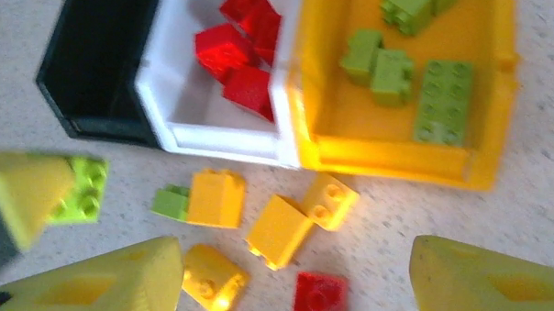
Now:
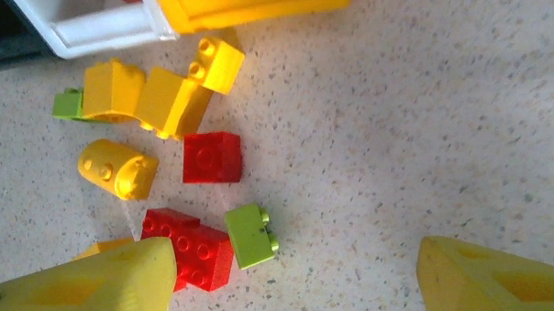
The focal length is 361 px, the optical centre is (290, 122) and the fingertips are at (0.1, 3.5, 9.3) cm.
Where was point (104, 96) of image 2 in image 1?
[212, 208]
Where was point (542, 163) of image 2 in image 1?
out of view
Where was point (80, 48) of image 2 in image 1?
[191, 150]
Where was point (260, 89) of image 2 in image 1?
[372, 234]
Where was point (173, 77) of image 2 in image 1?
[293, 211]
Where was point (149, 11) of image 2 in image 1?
[283, 146]
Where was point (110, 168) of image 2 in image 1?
[211, 285]
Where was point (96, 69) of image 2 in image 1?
[207, 177]
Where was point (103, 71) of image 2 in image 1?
[214, 181]
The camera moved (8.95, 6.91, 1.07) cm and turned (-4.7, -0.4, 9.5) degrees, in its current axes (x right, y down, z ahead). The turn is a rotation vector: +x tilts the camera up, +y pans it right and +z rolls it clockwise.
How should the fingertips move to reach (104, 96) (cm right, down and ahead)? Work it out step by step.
In image 1: (212, 208)
Lens distortion: small
With the camera's turn undone = (212, 208) rotated by (4.7, 0.4, -9.5) degrees = (228, 188)
Disparity in x = 228 − 104 = 124 px
Pixels from centre = 228 − 290 = -62 px
Depth = (focal length × move right − pixels from centre × move ahead) / disparity = (361 × 8.95 − (-62) × 1.07) / 124 = (3230.95 − (-66.34)) / 124 = 3297.29 / 124 = 26.6 cm
Right of the camera ≈ -13.9 cm
Down from the camera ≈ -1.9 cm
From the fingertips = (right, down, depth) − fingertips = (-13.9, -1.9, 26.6) − (0.1, 3.5, 9.3) = (-14.0, -5.4, 17.3) cm
Is that point where the fingertips would close? no
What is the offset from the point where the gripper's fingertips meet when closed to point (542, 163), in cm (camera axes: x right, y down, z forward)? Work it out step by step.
In image 1: out of view, so can't triangulate
Estimated depth ≈ 17.3 cm
Right of the camera ≈ 12.3 cm
Down from the camera ≈ 2.0 cm
From the fingertips = (right, down, depth) − fingertips = (12.3, 2.0, 17.3) − (0.1, 3.5, 9.3) = (12.2, -1.5, 8.0) cm
Is that point where the fingertips would close? no
